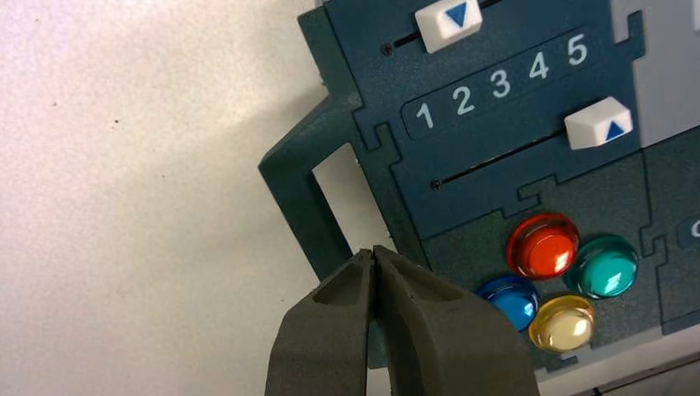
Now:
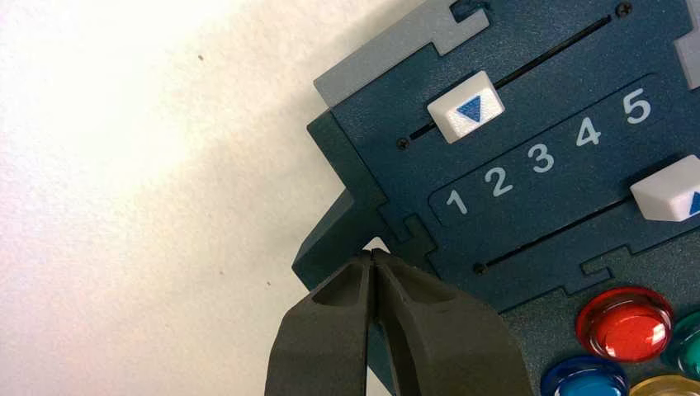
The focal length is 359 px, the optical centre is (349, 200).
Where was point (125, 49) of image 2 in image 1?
out of view
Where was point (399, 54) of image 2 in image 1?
out of view
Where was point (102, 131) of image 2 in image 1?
out of view
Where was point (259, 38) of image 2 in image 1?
out of view
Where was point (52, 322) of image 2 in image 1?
out of view
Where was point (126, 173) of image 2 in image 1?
out of view
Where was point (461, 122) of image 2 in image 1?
moved
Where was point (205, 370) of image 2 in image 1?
[44, 222]
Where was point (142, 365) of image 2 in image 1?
out of view
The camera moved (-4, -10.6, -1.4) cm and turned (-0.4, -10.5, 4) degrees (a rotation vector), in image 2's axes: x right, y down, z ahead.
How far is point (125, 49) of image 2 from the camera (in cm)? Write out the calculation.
Match in image 1: out of view, so can't triangulate
Depth by eye ≈ 19.0 cm
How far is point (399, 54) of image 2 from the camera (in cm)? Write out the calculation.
Match in image 1: out of view, so can't triangulate
Depth by eye ≈ 11.3 cm
